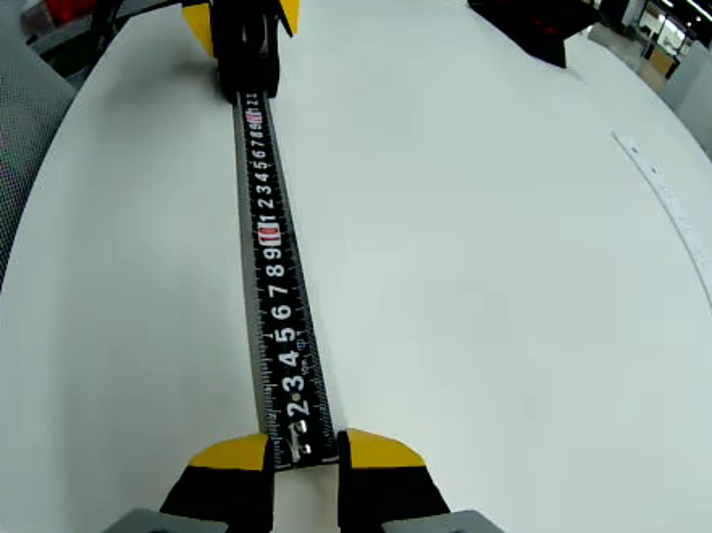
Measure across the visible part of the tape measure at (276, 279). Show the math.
Real size ≈ 2.6 cm
Edge pixels: (247, 285), (302, 274)
Apparent size = sqrt((302 - 247)^2 + (285 - 274)^2) = 56 px
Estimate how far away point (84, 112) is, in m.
0.25
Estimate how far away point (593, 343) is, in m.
0.14
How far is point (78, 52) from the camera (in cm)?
96.7
